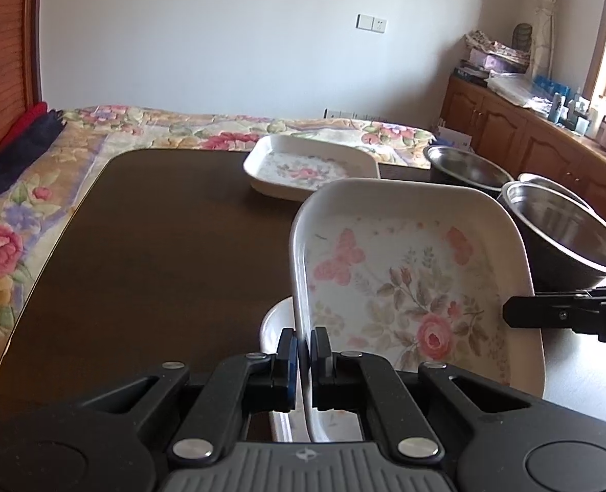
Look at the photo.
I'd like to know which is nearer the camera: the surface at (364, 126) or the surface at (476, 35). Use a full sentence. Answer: Of the surface at (476, 35) and the surface at (364, 126), the one nearer the lens is the surface at (364, 126).
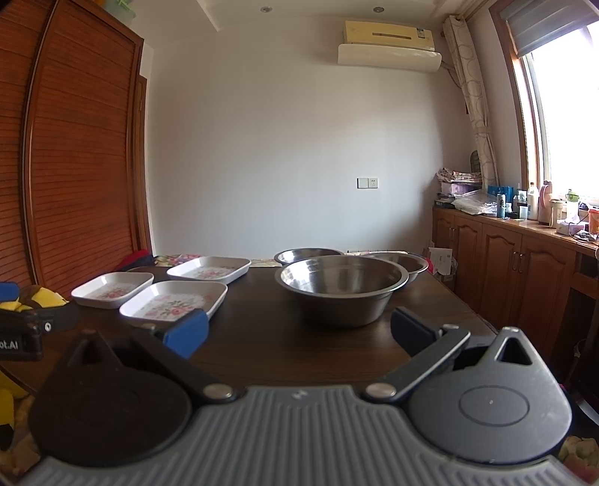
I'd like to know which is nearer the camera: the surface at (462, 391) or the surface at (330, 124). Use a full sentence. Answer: Of the surface at (330, 124) and the surface at (462, 391), the one nearer the lens is the surface at (462, 391).
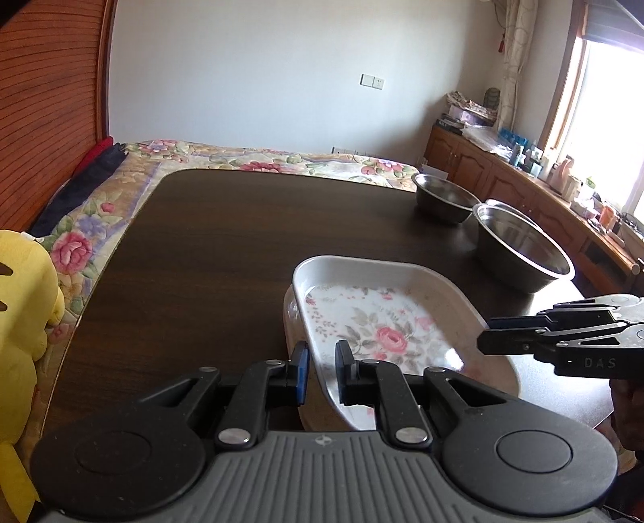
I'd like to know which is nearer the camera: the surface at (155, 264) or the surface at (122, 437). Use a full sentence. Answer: Of the surface at (122, 437) and the surface at (155, 264), the one nearer the lens is the surface at (122, 437).
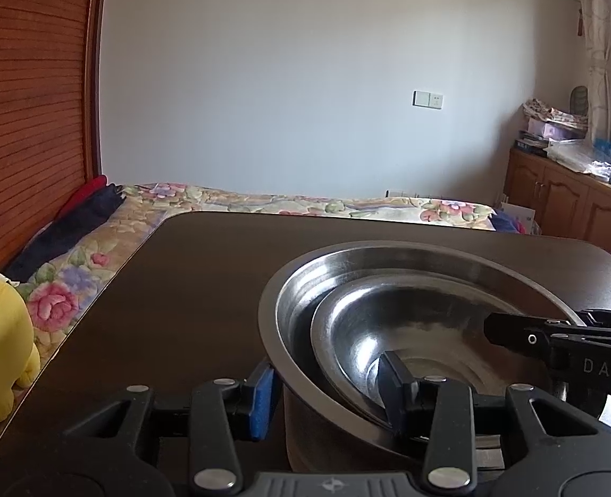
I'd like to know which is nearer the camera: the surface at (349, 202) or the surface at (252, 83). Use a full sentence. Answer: Of the surface at (252, 83) and the surface at (349, 202), the one nearer the lens is the surface at (349, 202).
